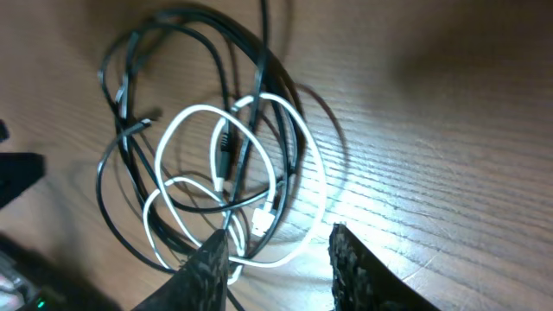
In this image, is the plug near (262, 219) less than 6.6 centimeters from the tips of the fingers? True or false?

False

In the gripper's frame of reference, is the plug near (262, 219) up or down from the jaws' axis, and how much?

5.3 centimeters down

